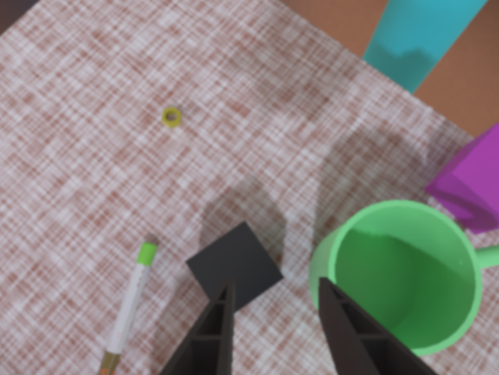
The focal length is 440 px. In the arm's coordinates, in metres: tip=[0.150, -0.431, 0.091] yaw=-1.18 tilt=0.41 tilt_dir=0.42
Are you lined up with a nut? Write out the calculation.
Nut: at (168, 112)
Spot straight below the gripper: (265, 294)
Error right in the image ≈ -0.068 m
Error up in the image ≈ 0.127 m
Image right, in the arm's axes = (cos(yaw), sin(yaw)) = (cos(-1.18), sin(-1.18)) = (0.381, -0.925)
Image up, in the arm's axes = (-sin(yaw), cos(yaw)) = (0.925, 0.381)
Move = error right * image right + error up * image up = -0.068 * (0.381, -0.925) + 0.127 * (0.925, 0.381) = (0.092, 0.111) m
Goal = tip + move = (0.150, -0.431) + (0.092, 0.111) = (0.242, -0.320) m
Length of the move = sqrt(0.092^2 + 0.111^2) = 0.144 m
Lined up (within 0.02 m)? 0.144 >= 0.02, so no
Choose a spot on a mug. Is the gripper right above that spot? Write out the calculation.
Mug: at (408, 271)
Spot straight below the gripper: (265, 294)
Error right in the image ≈ 0.093 m
Error up in the image ≈ 0.014 m
Image right, in the arm's axes = (cos(yaw), sin(yaw)) = (cos(-1.18), sin(-1.18)) = (0.381, -0.925)
Image up, in the arm's axes = (-sin(yaw), cos(yaw)) = (0.925, 0.381)
Move = error right * image right + error up * image up = 0.093 * (0.381, -0.925) + 0.014 * (0.925, 0.381) = (0.048, -0.081) m
Goal = tip + move = (0.150, -0.431) + (0.048, -0.081) = (0.198, -0.512) m
Length of the move = sqrt(0.048^2 + (-0.081)^2) = 0.094 m
Lined up (within 0.02 m)? 0.094 >= 0.02, so no
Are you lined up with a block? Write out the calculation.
Block: at (237, 263)
Spot straight below the gripper: (265, 294)
Error right in the image ≈ -0.017 m
Error up in the image ≈ 0.018 m
Image right, in the arm's axes = (cos(yaw), sin(yaw)) = (cos(-1.18), sin(-1.18)) = (0.381, -0.925)
Image up, in the arm's axes = (-sin(yaw), cos(yaw)) = (0.925, 0.381)
Move = error right * image right + error up * image up = -0.017 * (0.381, -0.925) + 0.018 * (0.925, 0.381) = (0.010, 0.023) m
Goal = tip + move = (0.150, -0.431) + (0.010, 0.023) = (0.160, -0.408) m
Length of the move = sqrt(0.010^2 + 0.023^2) = 0.025 m
Lined up (within 0.02 m)? 0.025 >= 0.02, so no
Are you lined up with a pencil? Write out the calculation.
Pencil: at (112, 351)
Spot straight below the gripper: (265, 294)
Error right in the image ≈ -0.096 m
Error up in the image ≈ -0.033 m
Image right, in the arm's axes = (cos(yaw), sin(yaw)) = (cos(-1.18), sin(-1.18)) = (0.381, -0.925)
Image up, in the arm's axes = (-sin(yaw), cos(yaw)) = (0.925, 0.381)
Move = error right * image right + error up * image up = -0.096 * (0.381, -0.925) + (-0.033) * (0.925, 0.381) = (-0.067, 0.076) m
Goal = tip + move = (0.150, -0.431) + (-0.067, 0.076) = (0.083, -0.355) m
Length of the move = sqrt((-0.067)^2 + 0.076^2) = 0.101 m
Lined up (within 0.02 m)? 0.101 >= 0.02, so no
